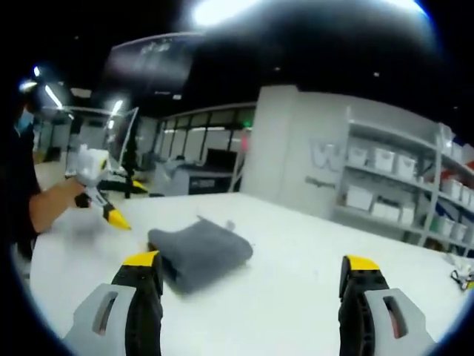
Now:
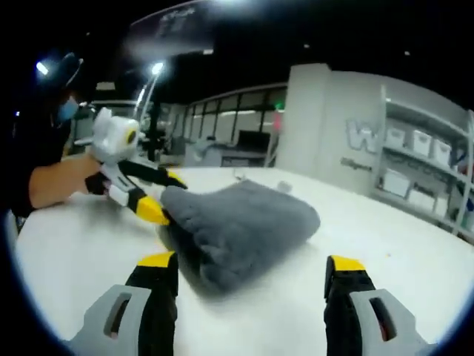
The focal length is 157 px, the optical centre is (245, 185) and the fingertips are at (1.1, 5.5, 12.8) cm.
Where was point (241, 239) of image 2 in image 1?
[196, 262]
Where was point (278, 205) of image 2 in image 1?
[222, 240]
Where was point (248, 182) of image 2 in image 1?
[204, 221]
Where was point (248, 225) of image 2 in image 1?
[201, 253]
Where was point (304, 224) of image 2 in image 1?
[236, 254]
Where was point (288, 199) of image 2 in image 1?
[229, 235]
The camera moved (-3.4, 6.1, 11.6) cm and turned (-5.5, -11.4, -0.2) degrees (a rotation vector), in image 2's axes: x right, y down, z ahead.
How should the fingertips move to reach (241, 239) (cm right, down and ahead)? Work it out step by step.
Same point in image 1: (196, 262)
Lens distortion: too large to triangulate
Estimated depth ~ 13.4 cm
Right of the camera ~ -0.4 cm
Down from the camera ~ 4.8 cm
From the fingertips = (right, down, depth) - fingertips = (-0.4, 4.8, 13.4) - (1.1, 5.5, 12.8) = (-1.5, -0.7, 0.6) cm
Would closing now pinch that exact spot? maybe
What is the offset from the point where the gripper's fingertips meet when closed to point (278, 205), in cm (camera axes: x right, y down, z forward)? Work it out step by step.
Same point in image 1: (222, 240)
Lens distortion: too large to triangulate
Estimated depth ~ 20.3 cm
Right of the camera = (x - centre x) * depth / focal length = (278 - 245) * 20.3 / 157 = 4.3 cm
Down from the camera = (y - centre y) * depth / focal length = (205 - 185) * 20.3 / 157 = 2.6 cm
From the fingertips = (right, down, depth) - fingertips = (4.3, 2.6, 20.3) - (1.1, 5.5, 12.8) = (3.2, -2.9, 7.5) cm
Would closing now pinch that exact spot? no
